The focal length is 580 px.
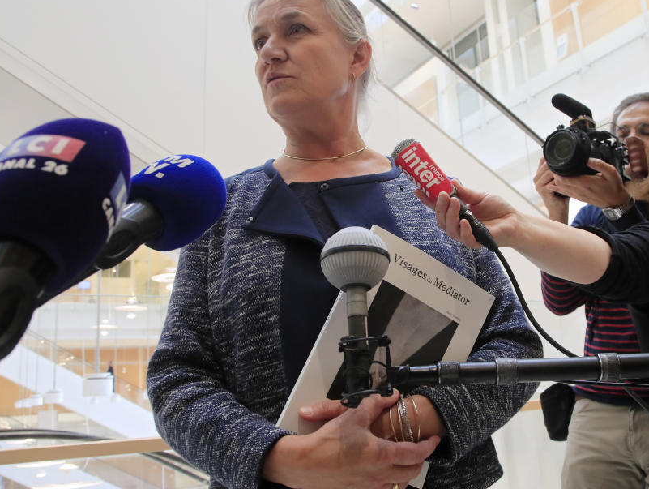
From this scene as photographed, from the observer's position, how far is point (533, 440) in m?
1.85

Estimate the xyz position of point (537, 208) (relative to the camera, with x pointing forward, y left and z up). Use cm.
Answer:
(320, -116, 20)

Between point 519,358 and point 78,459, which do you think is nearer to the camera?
point 519,358

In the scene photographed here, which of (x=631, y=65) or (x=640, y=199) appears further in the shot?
(x=631, y=65)

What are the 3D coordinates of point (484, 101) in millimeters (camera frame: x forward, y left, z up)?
(3454, -946, 842)

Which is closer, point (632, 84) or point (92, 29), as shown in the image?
point (92, 29)

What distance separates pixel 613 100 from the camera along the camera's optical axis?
18.7 feet

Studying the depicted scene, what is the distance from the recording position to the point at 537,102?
19.7 feet

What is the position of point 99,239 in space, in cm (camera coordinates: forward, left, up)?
(30, 11, 0)

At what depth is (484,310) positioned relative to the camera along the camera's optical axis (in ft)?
2.39

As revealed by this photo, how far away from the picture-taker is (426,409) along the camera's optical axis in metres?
0.66

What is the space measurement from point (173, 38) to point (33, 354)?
4.61 meters

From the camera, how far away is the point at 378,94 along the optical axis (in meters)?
2.82

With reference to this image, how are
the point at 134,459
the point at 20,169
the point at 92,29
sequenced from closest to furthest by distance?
the point at 20,169 < the point at 134,459 < the point at 92,29

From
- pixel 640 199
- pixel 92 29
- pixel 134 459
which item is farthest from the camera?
pixel 92 29

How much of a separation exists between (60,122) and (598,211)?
4.60 feet

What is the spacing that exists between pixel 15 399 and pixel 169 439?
5.89m

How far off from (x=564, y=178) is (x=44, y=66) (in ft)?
6.10

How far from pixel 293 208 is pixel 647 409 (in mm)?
496

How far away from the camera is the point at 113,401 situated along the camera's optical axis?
254 inches

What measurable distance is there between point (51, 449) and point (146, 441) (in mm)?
190

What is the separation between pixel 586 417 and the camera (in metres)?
1.31

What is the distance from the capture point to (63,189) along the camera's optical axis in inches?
11.3
